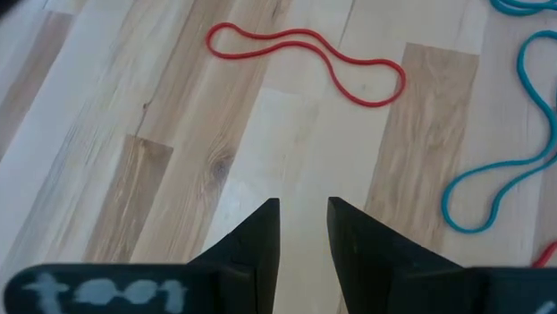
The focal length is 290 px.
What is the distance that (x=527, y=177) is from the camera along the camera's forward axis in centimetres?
16.4

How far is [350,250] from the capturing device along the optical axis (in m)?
0.08

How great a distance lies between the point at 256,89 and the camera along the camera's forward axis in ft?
0.67

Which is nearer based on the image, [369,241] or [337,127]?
[369,241]

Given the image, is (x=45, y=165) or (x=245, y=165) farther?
(x=45, y=165)

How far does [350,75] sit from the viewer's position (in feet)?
0.64

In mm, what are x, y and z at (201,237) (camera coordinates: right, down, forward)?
(-49, 51, 182)

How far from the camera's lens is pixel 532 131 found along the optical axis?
170 millimetres

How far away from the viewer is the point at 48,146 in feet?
0.71

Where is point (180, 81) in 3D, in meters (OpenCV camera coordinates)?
(-0.073, -0.055, 0.215)

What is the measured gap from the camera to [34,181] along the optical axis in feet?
0.69

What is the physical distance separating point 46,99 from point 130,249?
142mm

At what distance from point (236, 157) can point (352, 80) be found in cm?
9.4

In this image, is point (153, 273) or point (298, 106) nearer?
point (153, 273)

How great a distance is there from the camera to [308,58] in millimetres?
204

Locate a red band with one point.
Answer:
[301,45]

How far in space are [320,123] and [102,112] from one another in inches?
6.41

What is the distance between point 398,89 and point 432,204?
76 millimetres
